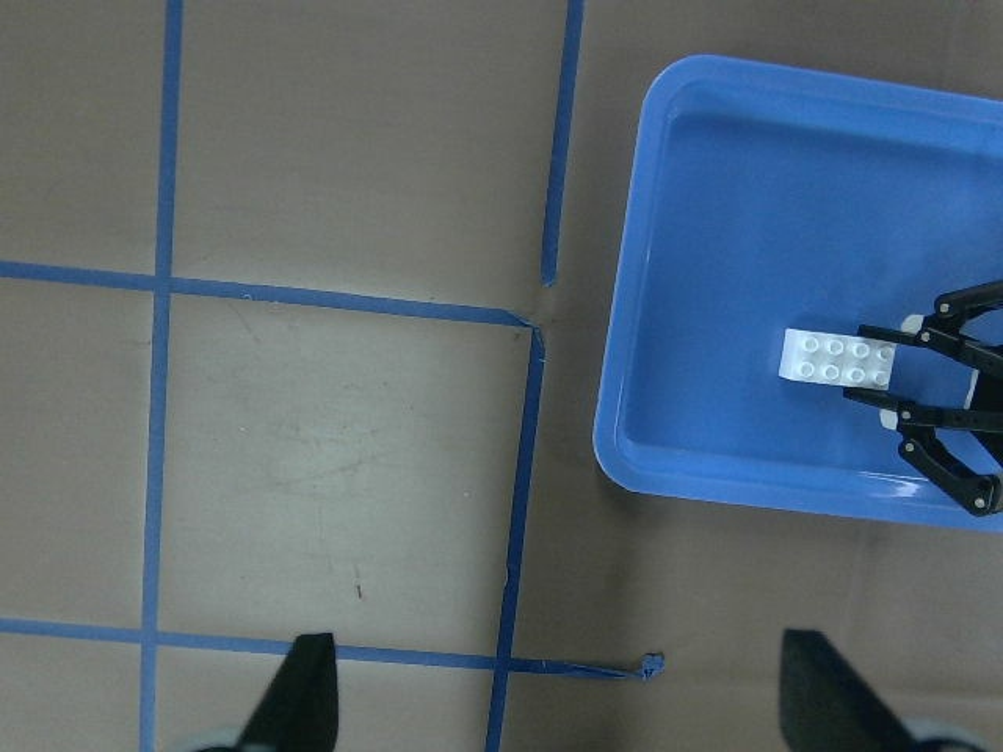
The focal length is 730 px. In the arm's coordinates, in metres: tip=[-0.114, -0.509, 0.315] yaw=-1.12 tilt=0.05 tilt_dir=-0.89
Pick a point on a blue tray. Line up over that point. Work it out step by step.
Blue tray: pixel (803, 199)
Spot straight below the gripper: (502, 416)
Offset right in the picture ≈ 0.196 m
Offset up in the picture ≈ 0.137 m
Picture right, in the arm's axes = (cos(yaw), sin(yaw)) = (cos(-1.12), sin(-1.12)) = (0.436, -0.900)
Picture up, in the arm's axes = (-sin(yaw), cos(yaw)) = (0.900, 0.436)
Move = offset right * picture right + offset up * picture up = 0.196 * (0.436, -0.900) + 0.137 * (0.900, 0.436) = (0.209, -0.117) m
Goal = tip + move = (-0.114, -0.509) + (0.209, -0.117) = (0.095, -0.626) m
Distance to move = sqrt(0.209^2 + (-0.117)^2) = 0.240 m
Lined up before the move (within 0.02 m)? 0.240 >= 0.02, so no
